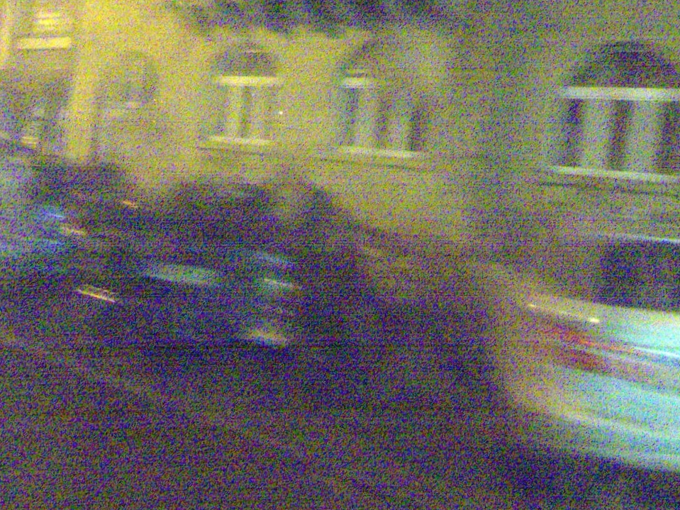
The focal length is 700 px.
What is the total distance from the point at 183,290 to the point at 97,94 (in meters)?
13.5

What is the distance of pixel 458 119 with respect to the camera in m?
10.6

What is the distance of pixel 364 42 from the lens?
38.8 feet

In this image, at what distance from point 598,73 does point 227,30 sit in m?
7.28

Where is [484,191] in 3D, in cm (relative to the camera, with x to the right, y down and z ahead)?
(222, -94, 1051)

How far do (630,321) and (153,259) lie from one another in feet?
11.2

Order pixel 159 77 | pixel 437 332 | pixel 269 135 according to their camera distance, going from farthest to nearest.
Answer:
pixel 159 77 > pixel 269 135 > pixel 437 332

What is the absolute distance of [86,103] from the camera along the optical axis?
17343 mm

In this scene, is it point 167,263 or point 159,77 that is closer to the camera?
point 167,263

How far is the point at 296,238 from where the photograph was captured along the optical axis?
18.0 ft

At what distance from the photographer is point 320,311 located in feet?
20.3

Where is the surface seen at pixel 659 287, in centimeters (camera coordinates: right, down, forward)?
(159, 16, 336)

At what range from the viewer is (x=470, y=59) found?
413 inches

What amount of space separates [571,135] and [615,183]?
123 cm

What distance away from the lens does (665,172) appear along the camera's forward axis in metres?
9.38

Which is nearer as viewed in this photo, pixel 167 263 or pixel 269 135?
pixel 167 263

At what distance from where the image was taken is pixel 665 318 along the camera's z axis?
10.9 feet

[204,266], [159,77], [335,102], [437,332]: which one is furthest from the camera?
[159,77]

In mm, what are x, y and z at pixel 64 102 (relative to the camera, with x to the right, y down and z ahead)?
(-6903, -3732, 18270)

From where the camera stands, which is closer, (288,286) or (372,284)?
(288,286)

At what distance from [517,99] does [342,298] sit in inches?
171

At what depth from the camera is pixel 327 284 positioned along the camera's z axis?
6.07 metres

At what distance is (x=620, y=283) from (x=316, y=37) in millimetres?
9959
